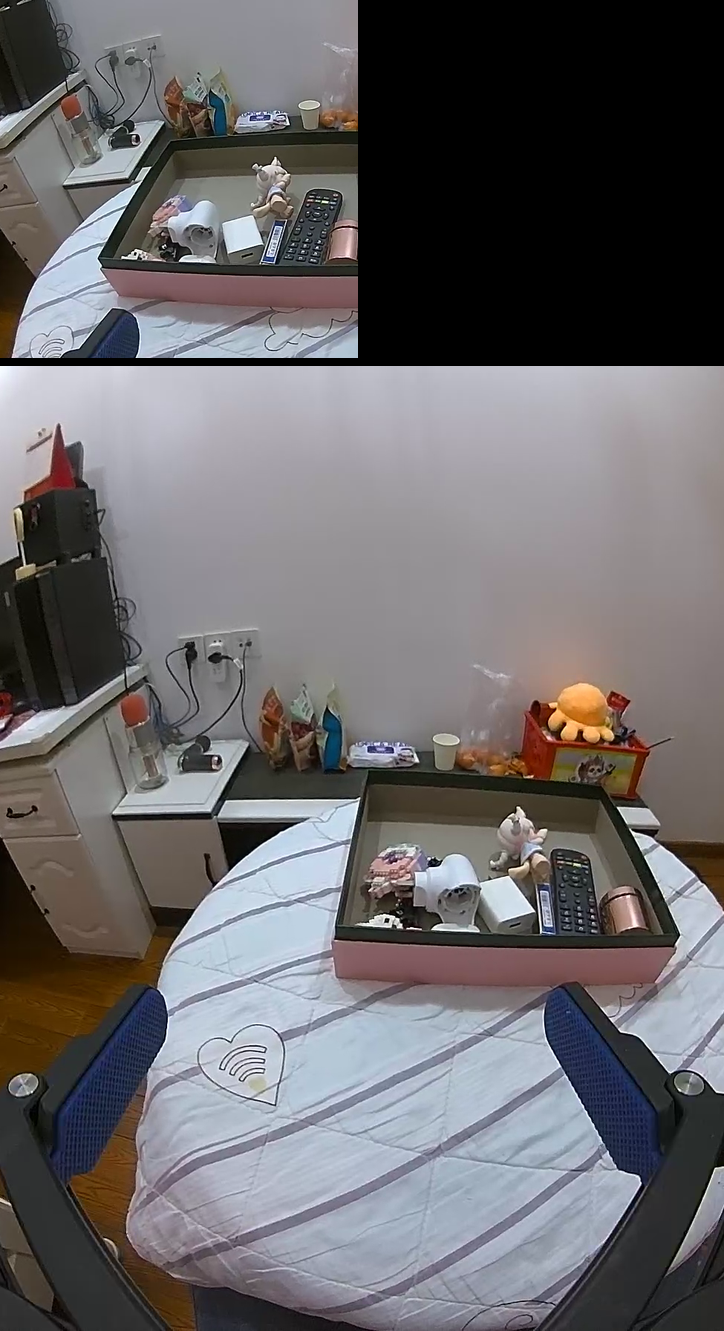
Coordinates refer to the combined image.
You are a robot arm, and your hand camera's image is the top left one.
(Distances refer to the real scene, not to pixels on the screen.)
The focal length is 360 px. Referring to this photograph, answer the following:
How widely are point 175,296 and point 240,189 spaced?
185 millimetres

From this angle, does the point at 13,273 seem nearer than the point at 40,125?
No

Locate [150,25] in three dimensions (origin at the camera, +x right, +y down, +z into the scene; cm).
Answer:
(-13.9, -57.5, 128.4)

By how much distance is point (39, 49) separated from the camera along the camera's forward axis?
1.248 metres

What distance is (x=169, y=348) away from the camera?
32.1 centimetres

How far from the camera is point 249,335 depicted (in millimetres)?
306

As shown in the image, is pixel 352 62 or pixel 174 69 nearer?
pixel 352 62

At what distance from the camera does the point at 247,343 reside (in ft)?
0.984

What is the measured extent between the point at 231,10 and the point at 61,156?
79.8 cm

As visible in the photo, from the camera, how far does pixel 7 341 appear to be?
134.3cm

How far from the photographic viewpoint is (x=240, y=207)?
0.455 m

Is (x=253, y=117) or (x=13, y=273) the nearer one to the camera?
(x=253, y=117)

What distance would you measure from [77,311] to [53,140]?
39.35 inches

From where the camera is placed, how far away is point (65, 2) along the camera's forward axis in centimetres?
131.7

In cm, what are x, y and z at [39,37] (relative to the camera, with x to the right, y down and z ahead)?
(-56.6, -53.2, 124.5)

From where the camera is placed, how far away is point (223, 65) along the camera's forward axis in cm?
128.4

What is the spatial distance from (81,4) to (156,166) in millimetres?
1129

